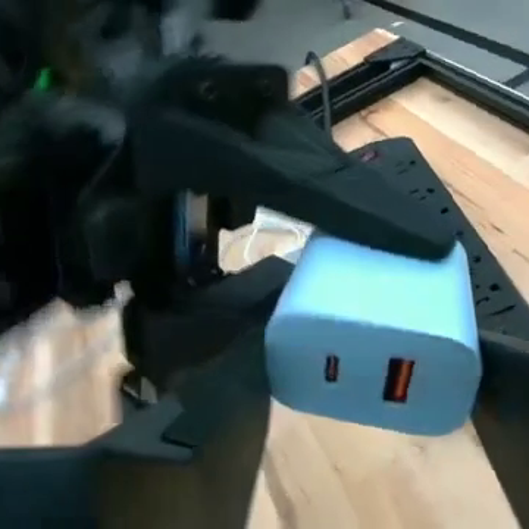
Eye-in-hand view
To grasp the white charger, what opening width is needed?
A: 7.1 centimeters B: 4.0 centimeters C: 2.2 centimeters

B

